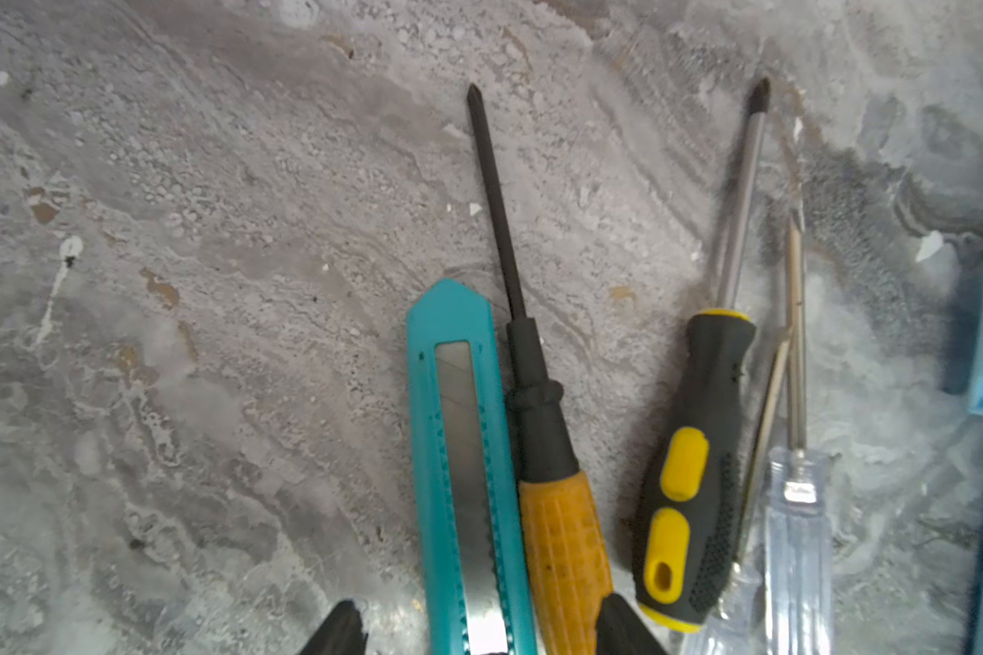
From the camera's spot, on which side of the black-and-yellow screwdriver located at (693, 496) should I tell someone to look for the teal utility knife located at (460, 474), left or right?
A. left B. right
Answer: A
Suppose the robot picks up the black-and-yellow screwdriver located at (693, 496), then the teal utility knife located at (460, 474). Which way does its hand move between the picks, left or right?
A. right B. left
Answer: B
